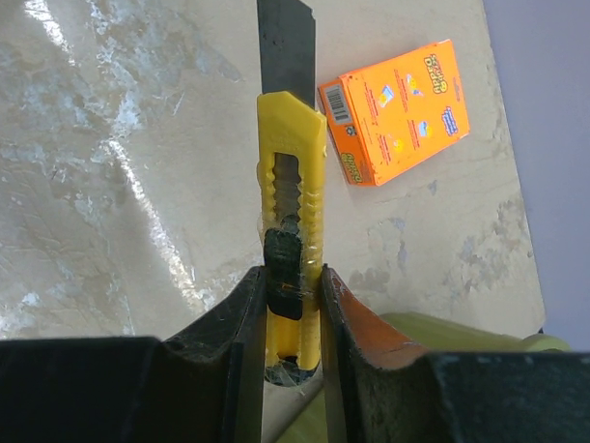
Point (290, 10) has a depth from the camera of 9cm.
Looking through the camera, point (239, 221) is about 33cm away.
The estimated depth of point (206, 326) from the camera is 9cm.
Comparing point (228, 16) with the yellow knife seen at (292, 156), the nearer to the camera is the yellow knife seen at (292, 156).
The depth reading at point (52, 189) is 26cm.
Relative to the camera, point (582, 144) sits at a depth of 47cm.
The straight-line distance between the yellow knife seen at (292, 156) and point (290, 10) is 4cm.
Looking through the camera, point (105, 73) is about 27cm away.
